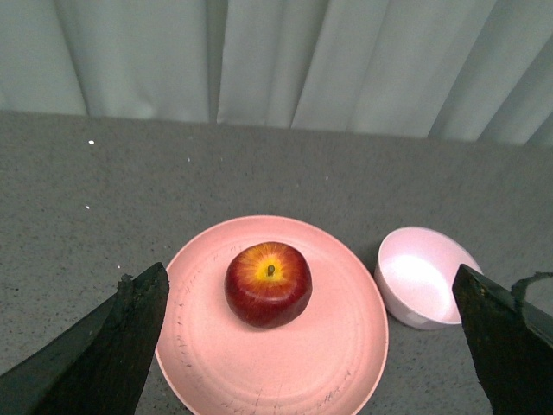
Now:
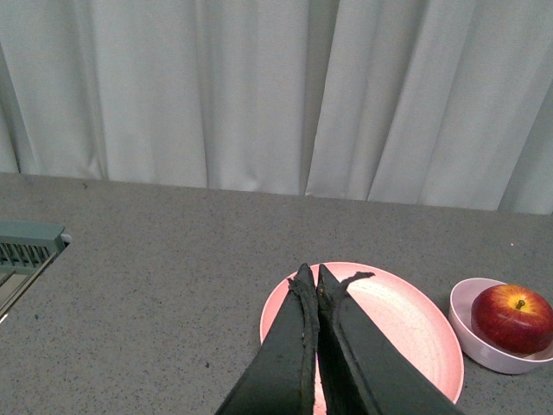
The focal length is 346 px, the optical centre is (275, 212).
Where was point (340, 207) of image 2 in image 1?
[259, 138]
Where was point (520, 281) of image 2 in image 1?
[446, 219]
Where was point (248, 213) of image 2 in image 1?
[143, 151]
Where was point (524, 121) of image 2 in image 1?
[468, 35]
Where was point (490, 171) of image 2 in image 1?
[425, 94]
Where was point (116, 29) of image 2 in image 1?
out of view
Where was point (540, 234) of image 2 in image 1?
[466, 164]
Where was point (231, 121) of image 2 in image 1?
[104, 21]
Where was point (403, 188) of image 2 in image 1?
[332, 114]
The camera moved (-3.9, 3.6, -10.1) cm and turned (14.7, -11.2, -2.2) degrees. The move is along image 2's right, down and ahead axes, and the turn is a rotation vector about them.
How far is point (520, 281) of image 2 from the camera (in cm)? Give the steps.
Same point in image 1: (446, 219)
Lens distortion: small
Without the rotation = (446, 219) rotated by (-14.7, 11.2, 2.2) degrees = (549, 327)
Disparity in y = 327 − 281 = 46 px
Pixels from centre = 327 − 212 = 115 px
Depth = (focal length × move down − pixels from centre × move ahead) / disparity = (346 × 3.6 − 115 × (-10.1)) / 46 = (1245.6 − (-1161.5)) / 46 = 2407.1 / 46 = 52.3 cm
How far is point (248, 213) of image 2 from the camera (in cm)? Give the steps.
Same point in image 1: (143, 151)
Lens distortion: small
Without the rotation = (143, 151) rotated by (-14.7, 11.2, 2.2) degrees = (218, 238)
Disparity in x = 218 − 248 = -30 px
Pixels from centre = 218 − 275 = -57 px
Depth = (focal length × move right − pixels from centre × move ahead) / disparity = (346 × (-3.9) − (-57) × (-10.1)) / (-30) = (-1349.4 − 575.7) / (-30) = -1925.1 / (-30) = 64.2 cm
